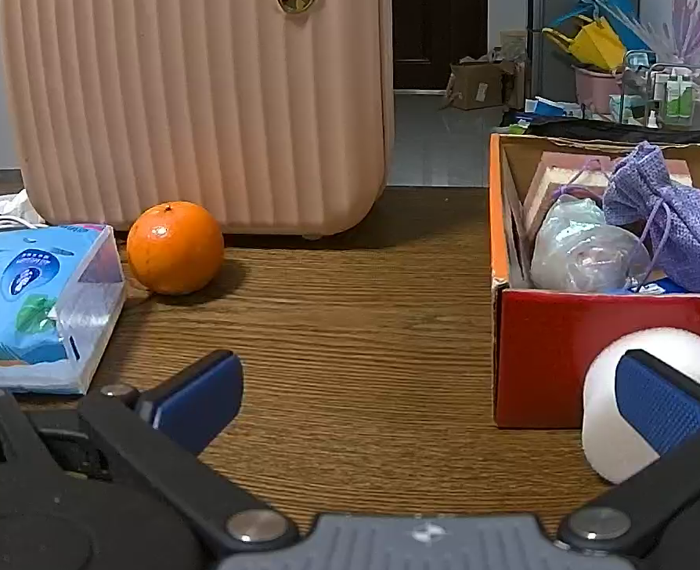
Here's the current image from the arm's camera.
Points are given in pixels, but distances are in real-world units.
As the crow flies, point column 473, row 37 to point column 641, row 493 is 473.6 centimetres.
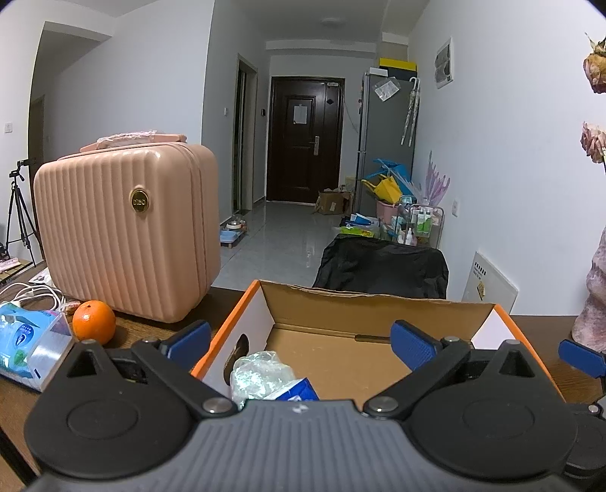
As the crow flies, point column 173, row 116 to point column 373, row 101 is 193.0 centimetres.
